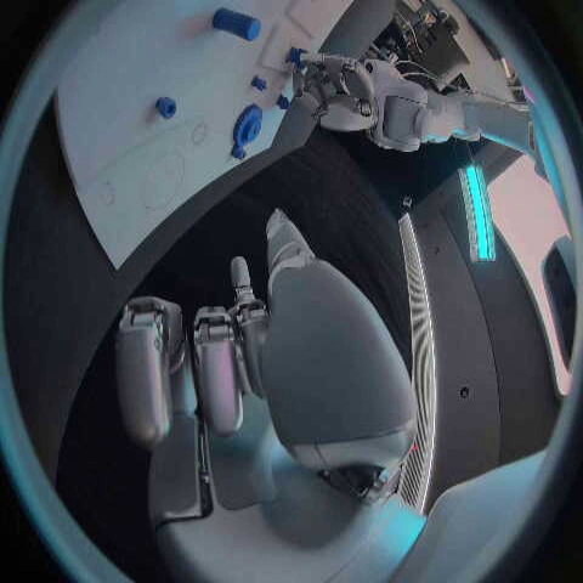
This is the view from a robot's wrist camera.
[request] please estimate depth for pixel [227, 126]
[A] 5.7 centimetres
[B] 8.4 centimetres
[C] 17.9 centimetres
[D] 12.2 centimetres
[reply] C
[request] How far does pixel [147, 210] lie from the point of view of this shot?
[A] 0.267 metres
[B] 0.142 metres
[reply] B
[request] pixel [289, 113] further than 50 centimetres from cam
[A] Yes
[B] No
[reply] B
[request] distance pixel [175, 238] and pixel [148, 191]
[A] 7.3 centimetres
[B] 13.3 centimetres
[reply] B
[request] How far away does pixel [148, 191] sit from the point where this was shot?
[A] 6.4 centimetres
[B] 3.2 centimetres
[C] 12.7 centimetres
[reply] C
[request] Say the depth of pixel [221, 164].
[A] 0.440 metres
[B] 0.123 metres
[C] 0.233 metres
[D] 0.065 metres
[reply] C
